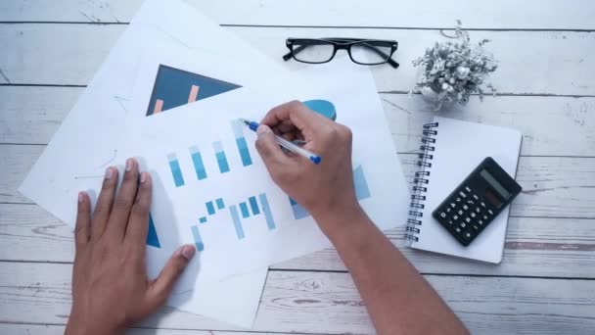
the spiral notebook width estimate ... 12.1 cm.
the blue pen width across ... 0.8 cm.
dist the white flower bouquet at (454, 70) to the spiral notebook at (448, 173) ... 13.1 cm.
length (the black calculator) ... 10.0 cm.
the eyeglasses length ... 13.5 cm.
